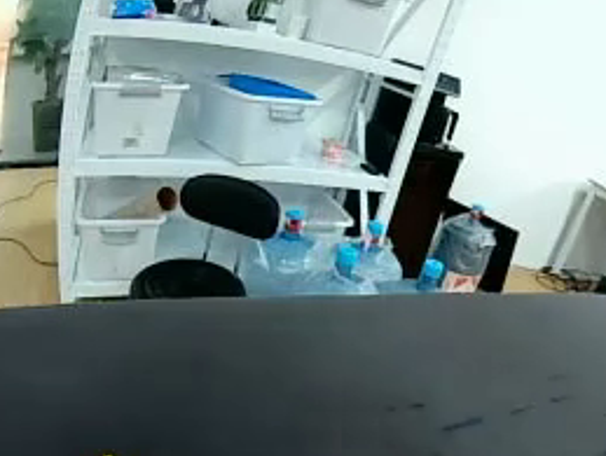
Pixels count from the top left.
For the log: distance between point column 438, row 94 and point column 478, row 242 (metres)? A rough figure will do.
Answer: 0.7 m
What's the camera's distance to point column 62, row 192 (metres)? A rough figure will do.
Answer: 1.4 m
Point column 412, row 438 vs point column 478, row 242: is the first one farther from the camera? Reply YES or NO.
Answer: NO
